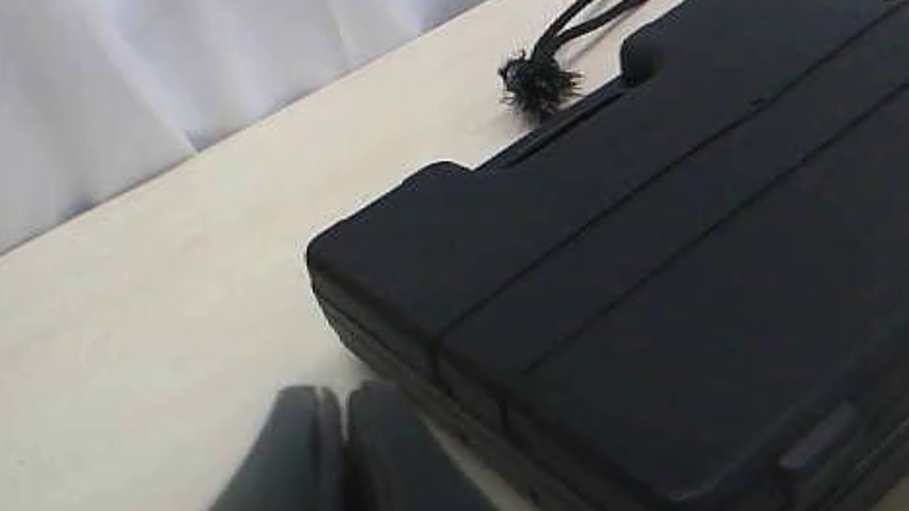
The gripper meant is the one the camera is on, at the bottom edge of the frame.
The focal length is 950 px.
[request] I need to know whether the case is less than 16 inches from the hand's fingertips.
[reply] yes
